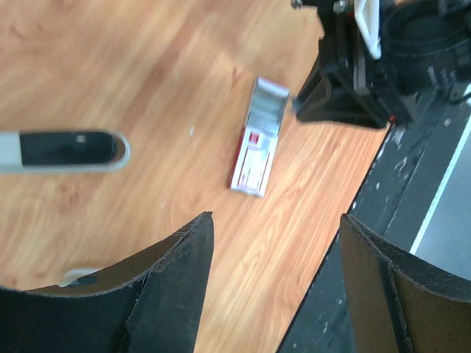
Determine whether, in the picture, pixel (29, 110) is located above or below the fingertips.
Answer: above
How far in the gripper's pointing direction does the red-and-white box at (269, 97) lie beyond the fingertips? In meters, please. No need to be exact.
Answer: 0.21 m
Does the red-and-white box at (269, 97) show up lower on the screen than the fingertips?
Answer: no
